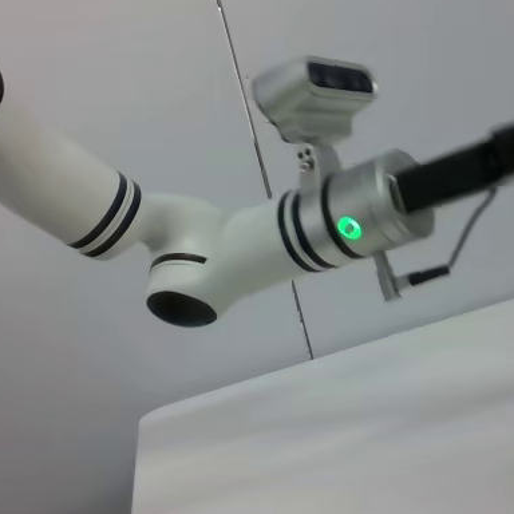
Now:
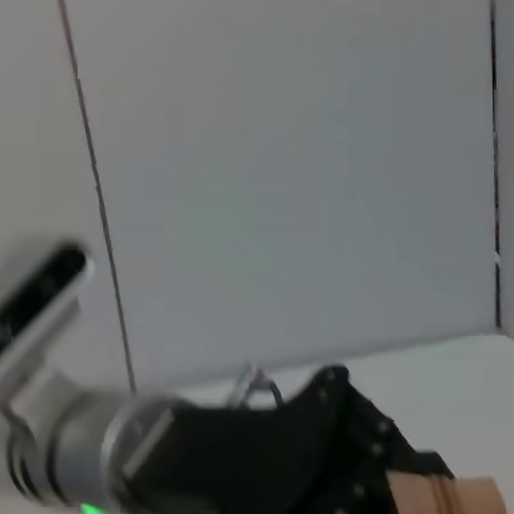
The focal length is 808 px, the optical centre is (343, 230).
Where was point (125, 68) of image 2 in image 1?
[274, 33]
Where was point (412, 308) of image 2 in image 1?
out of view
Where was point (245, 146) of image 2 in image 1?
[380, 94]
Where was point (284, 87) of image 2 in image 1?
[409, 38]
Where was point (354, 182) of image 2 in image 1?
[479, 120]
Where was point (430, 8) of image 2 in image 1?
out of view
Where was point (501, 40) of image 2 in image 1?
out of view
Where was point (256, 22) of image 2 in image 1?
out of view
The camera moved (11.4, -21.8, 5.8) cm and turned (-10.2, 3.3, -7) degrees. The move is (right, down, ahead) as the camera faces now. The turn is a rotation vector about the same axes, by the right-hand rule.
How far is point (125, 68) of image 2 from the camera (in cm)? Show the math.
Match in image 1: (274, 33)
Lens distortion: small
With the camera's turn undone = (274, 33) rotated by (10.2, -3.3, 7) degrees = (256, -140)
Parallax in y = -140 - 68 = -208 px
Pixels from centre = -140 - 230 = -370 px
Depth = (focal length * move down - pixels from centre * move ahead) / parallax = (808 * (-21.8) - (-370) * 5.8) / (-208) = (-17614.4 - (-2146)) / (-208) = -15468.4 / (-208) = 74.4 cm
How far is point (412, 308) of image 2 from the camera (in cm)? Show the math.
Match in image 1: out of view, so can't triangulate
Depth by eye ≈ 87.9 cm
